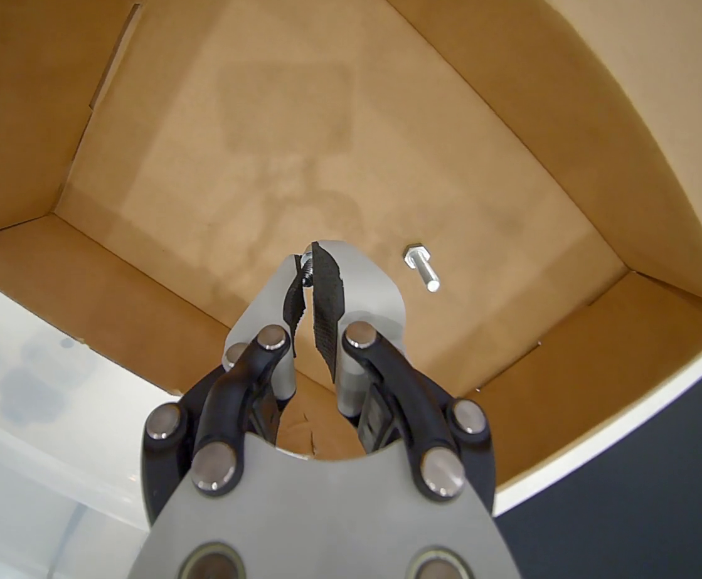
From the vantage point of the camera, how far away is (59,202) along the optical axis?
0.529 ft

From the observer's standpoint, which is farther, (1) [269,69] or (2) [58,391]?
(2) [58,391]

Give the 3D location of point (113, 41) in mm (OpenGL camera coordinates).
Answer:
(-116, 120, -123)

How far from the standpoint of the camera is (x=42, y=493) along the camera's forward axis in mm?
332

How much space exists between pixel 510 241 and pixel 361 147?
105mm

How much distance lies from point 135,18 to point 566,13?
0.18 metres

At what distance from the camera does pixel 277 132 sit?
0.493ft

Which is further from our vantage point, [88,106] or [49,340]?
[49,340]

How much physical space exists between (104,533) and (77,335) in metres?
0.36

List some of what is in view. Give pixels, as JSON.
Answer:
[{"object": "small silver threaded bolt", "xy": [304, 266]}]

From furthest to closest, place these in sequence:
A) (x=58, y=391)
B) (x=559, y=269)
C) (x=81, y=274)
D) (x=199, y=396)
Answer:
(x=58, y=391) → (x=559, y=269) → (x=81, y=274) → (x=199, y=396)

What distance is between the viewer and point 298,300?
0.11 meters

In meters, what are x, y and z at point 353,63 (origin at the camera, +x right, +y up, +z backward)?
(0.000, 0.109, -0.136)

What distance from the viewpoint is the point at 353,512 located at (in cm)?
5.5

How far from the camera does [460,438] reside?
0.07 metres

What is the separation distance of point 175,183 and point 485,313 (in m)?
0.21

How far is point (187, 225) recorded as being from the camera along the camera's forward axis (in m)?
0.17

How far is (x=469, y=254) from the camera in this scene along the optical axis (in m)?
0.18
